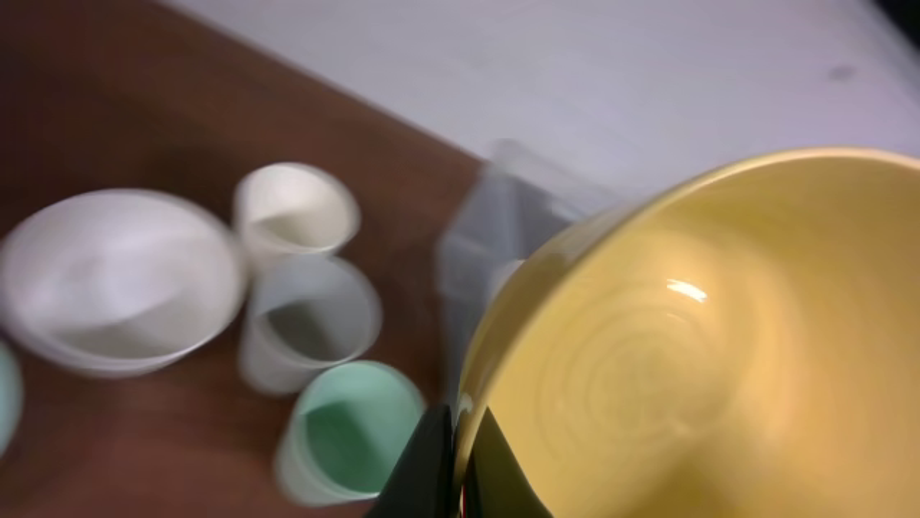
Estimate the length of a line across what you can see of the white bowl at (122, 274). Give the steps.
Actual size ≈ 12.0 cm
Edge pixels: (122, 190), (122, 376)
Apparent size = 376 - 190 = 186 px
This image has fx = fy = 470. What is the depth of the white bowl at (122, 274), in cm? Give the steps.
Distance from the camera = focal length × actual size / apparent size = 470 × 12.0 / 186 = 30.3 cm
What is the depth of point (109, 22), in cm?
43.0
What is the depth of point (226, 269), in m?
0.325
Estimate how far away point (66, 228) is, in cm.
28.0
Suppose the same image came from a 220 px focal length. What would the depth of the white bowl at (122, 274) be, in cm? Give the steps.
Distance from the camera = focal length × actual size / apparent size = 220 × 12.0 / 186 = 14.2 cm
